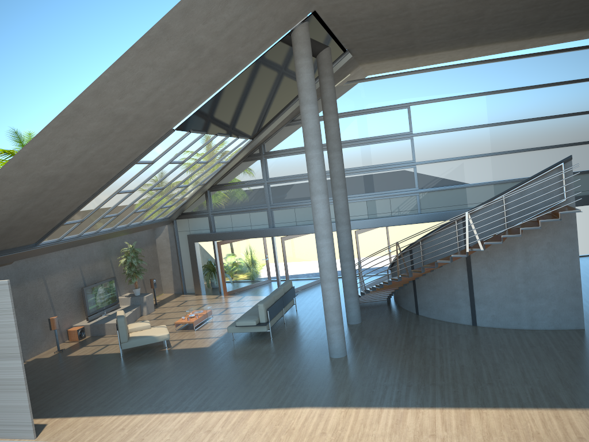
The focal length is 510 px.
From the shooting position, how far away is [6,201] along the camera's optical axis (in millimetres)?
9363

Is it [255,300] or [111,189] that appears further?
[255,300]

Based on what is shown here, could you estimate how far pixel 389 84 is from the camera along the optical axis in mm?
16046

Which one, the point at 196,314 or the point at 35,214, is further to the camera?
the point at 196,314

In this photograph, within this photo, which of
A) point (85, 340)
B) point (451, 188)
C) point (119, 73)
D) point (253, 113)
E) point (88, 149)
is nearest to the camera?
point (119, 73)

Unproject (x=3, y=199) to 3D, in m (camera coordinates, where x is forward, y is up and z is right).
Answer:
(9.23, 0.38, -5.27)

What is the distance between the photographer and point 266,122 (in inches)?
595

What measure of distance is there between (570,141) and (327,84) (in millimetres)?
8226

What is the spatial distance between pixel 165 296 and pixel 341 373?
11.3m

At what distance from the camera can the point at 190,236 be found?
61.6 feet

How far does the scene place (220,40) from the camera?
8830mm

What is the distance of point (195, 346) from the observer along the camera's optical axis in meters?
12.7

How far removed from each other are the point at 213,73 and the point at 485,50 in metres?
10.1

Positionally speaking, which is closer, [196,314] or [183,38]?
[183,38]

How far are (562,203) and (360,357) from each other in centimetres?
524

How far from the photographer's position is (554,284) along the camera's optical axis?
35.2 ft

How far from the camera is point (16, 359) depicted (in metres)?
8.58

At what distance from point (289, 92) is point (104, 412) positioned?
352 inches

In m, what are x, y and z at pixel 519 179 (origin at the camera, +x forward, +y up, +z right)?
(15.74, 1.29, 6.95)

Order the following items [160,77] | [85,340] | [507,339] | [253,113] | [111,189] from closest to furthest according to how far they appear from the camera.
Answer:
1. [160,77]
2. [507,339]
3. [111,189]
4. [253,113]
5. [85,340]

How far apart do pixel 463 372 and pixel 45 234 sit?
9862 millimetres

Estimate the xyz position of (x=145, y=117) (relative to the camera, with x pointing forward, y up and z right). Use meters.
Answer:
(9.78, 1.98, -2.86)

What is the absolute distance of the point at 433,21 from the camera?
39.3 feet
